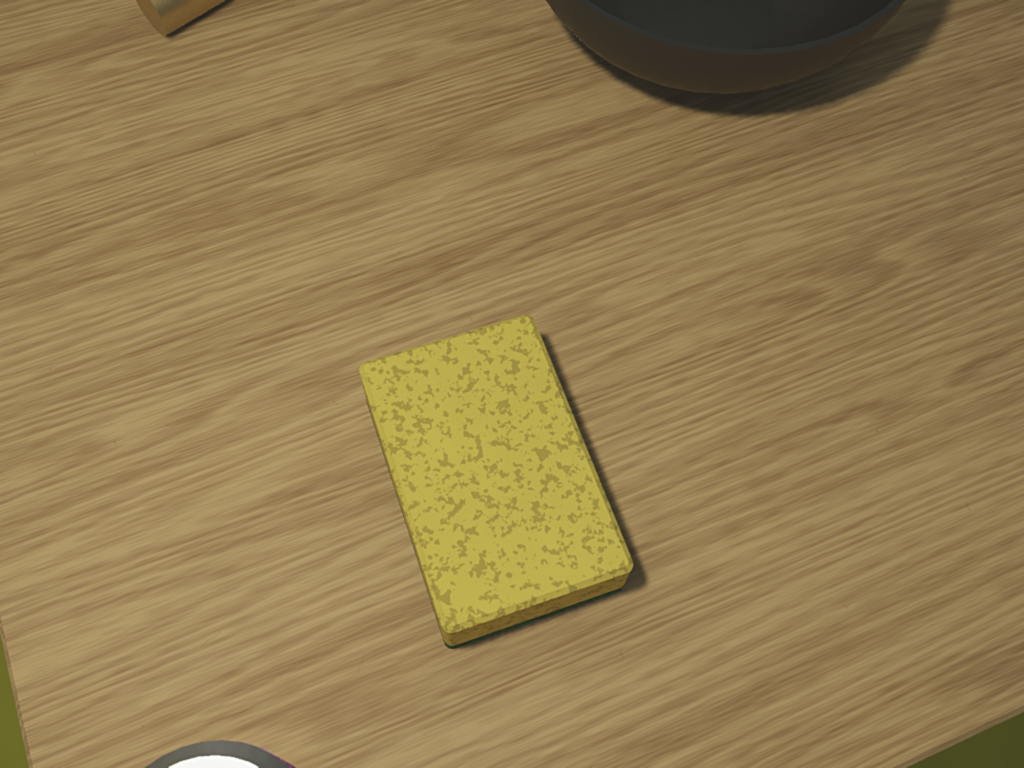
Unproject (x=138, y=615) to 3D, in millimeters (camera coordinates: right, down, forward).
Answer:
(-137, 85, 389)

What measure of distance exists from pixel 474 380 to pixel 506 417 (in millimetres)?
19

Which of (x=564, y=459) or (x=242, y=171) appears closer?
(x=564, y=459)

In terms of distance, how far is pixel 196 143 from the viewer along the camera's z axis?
47.9cm

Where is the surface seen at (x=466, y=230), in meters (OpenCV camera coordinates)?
(-0.020, -0.067, 0.464)

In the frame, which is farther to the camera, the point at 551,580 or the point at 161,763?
the point at 551,580

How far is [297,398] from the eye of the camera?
427 mm

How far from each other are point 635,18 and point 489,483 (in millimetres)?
260

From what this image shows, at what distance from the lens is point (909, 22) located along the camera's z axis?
0.522 meters

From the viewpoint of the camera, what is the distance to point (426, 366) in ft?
1.312

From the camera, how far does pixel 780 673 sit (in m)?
0.386

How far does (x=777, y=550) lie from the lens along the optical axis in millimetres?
406

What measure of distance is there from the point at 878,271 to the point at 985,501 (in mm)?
108

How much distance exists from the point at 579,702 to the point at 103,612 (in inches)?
6.99

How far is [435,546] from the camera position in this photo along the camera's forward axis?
0.370 metres

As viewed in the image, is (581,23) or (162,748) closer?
(162,748)

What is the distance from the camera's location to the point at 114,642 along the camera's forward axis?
384 mm
